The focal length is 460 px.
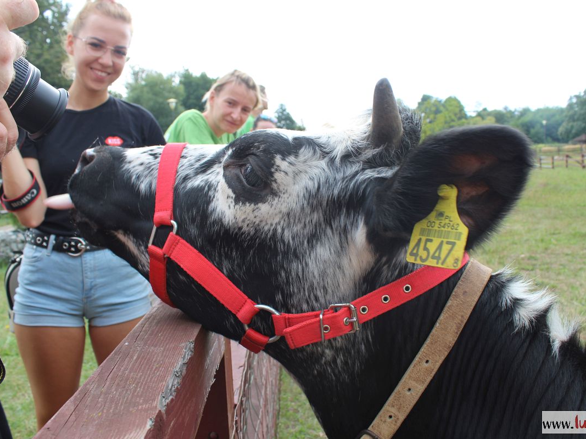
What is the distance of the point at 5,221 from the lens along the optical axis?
1958 centimetres

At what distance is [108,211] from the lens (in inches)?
76.6

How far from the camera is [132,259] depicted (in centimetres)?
194

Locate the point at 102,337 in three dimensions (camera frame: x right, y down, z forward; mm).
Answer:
(-1154, 719, 2801)

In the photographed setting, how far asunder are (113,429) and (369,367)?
944mm

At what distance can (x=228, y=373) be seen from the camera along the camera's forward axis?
7.51 ft

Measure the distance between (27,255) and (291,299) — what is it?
1.86 m

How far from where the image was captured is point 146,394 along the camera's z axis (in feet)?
3.94

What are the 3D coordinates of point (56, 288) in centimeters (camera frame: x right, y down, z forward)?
(-135, 39, 264)

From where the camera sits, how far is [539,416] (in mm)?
1507

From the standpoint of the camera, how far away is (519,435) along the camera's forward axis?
1.51 m

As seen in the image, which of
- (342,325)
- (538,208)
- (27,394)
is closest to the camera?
(342,325)

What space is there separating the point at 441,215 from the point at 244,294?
76 centimetres

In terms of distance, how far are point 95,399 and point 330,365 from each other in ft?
2.76

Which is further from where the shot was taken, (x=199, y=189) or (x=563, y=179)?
(x=563, y=179)

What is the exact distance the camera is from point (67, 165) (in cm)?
268

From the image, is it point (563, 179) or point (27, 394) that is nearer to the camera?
point (27, 394)

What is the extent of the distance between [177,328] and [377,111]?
1.12 m

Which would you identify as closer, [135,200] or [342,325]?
[342,325]

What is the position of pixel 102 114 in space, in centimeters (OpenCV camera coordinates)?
(-118, -65, 286)

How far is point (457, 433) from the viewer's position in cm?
158

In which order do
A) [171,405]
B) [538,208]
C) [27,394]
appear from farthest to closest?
1. [538,208]
2. [27,394]
3. [171,405]

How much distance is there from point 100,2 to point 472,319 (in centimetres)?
272
